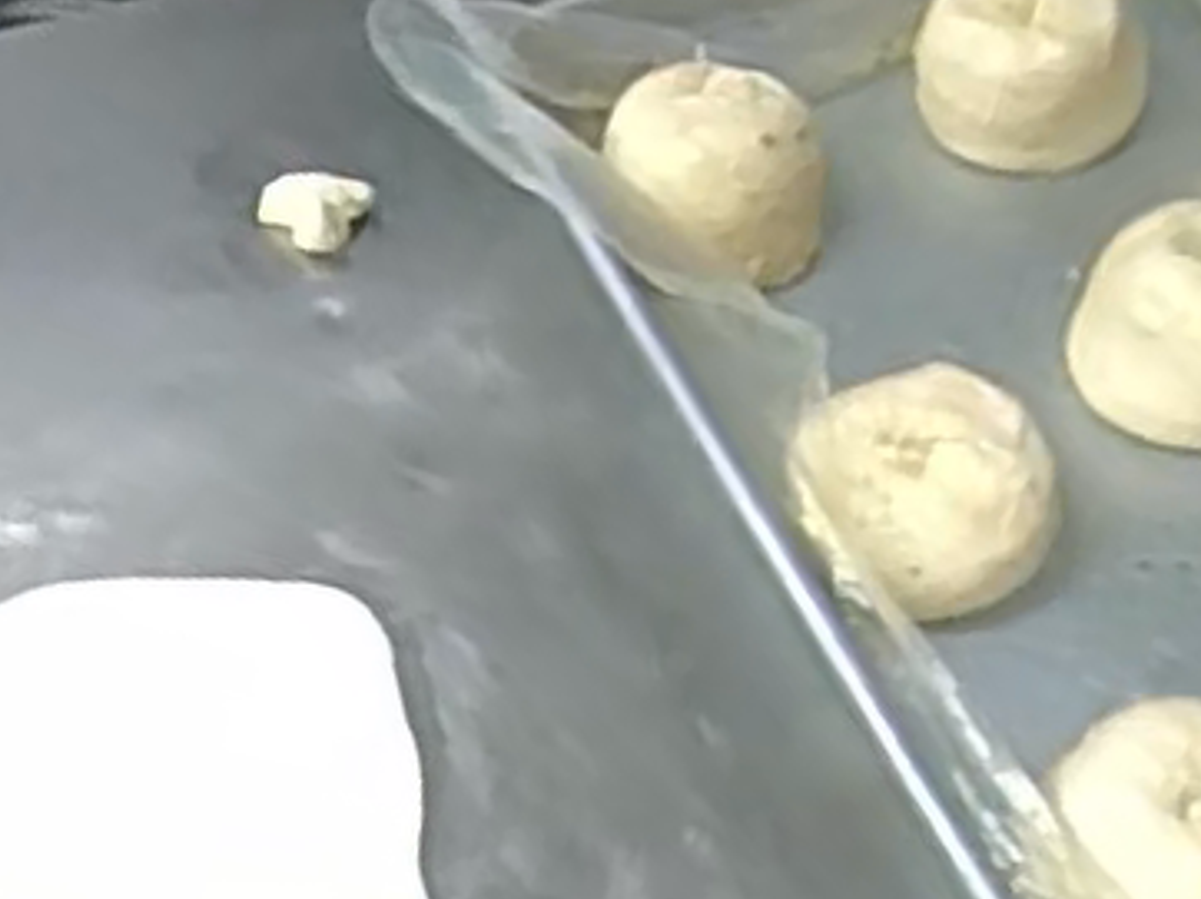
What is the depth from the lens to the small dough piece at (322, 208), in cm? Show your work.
Edges: (254, 214), (370, 214)
Real size parallel to the image plane: about 3.9 cm
Size in pixels = 370 - 254 = 116 px
Focal length: about 2080 px
Depth = focal length * real size / size in pixels = 2080 * 3.9 / 116 = 69.9 cm
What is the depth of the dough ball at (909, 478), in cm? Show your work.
Edges: (794, 486), (1060, 486)
Real size parallel to the image plane: about 7.2 cm
Size in pixels = 1060 - 794 = 266 px
Depth = focal length * real size / size in pixels = 2080 * 7.2 / 266 = 56.3 cm
